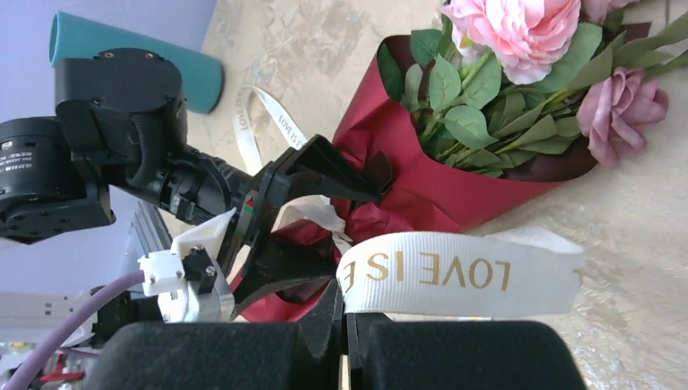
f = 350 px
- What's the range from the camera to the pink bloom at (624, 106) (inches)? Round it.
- 8 in.
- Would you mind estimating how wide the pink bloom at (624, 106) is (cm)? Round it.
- 5 cm.
